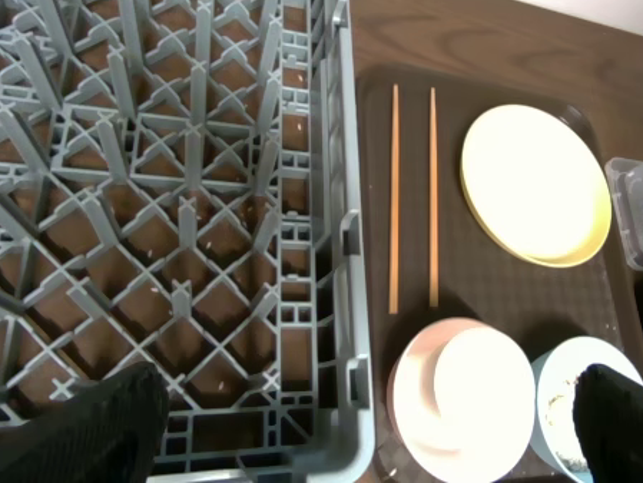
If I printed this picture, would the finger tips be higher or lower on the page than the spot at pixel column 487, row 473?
In the picture, the finger tips appear higher than the spot at pixel column 487, row 473.

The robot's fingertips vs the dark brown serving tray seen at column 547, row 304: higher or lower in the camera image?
The robot's fingertips are lower in the camera image.

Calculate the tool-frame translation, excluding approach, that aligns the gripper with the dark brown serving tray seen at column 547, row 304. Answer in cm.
It's 18.1 centimetres to the right and 20.0 centimetres down.

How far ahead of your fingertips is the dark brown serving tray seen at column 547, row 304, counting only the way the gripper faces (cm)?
Close to 30.7 centimetres.

